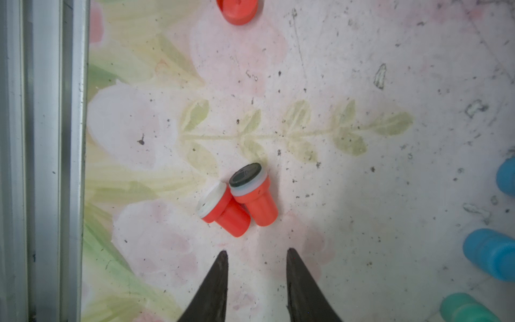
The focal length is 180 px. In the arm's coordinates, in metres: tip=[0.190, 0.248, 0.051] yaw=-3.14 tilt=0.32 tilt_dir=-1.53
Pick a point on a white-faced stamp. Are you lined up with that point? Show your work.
White-faced stamp: pixel (223, 212)
Going straight down, the gripper lands at: (256, 220)
Error right in the picture ≈ -0.022 m
Error up in the picture ≈ 0.014 m
Picture right, in the arm's axes = (cos(yaw), sin(yaw)) = (cos(-3.14), sin(-3.14)) = (-1.000, -0.002)
Picture up, in the arm's axes = (-sin(yaw), cos(yaw)) = (0.002, -1.000)
Move = error right × picture right + error up × picture up = -0.022 × (-1.000, -0.002) + 0.014 × (0.002, -1.000) = (0.022, -0.014) m
New position = tip + move = (0.190, 0.248) + (0.022, -0.014) = (0.212, 0.234) m
Length of the move = √(0.022² + (-0.014)²) = 0.026 m
Lined up (within 0.02 m)? 0.026 ≥ 0.02, so no
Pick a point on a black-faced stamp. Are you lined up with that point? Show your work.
Black-faced stamp: pixel (256, 203)
Going straight down, the gripper lands at: (256, 220)
Error right in the picture ≈ 0.000 m
Error up in the picture ≈ 0.021 m
Picture right, in the arm's axes = (cos(yaw), sin(yaw)) = (cos(-3.14), sin(-3.14)) = (-1.000, -0.002)
Picture up, in the arm's axes = (-sin(yaw), cos(yaw)) = (0.002, -1.000)
Move = error right × picture right + error up × picture up = 0.000 × (-1.000, -0.002) + 0.021 × (0.002, -1.000) = (0.000, -0.021) m
New position = tip + move = (0.190, 0.248) + (0.000, -0.021) = (0.190, 0.227) m
Length of the move = √(0.000² + (-0.021)²) = 0.021 m
Lined up (within 0.02 m)? 0.021 ≥ 0.02, so no
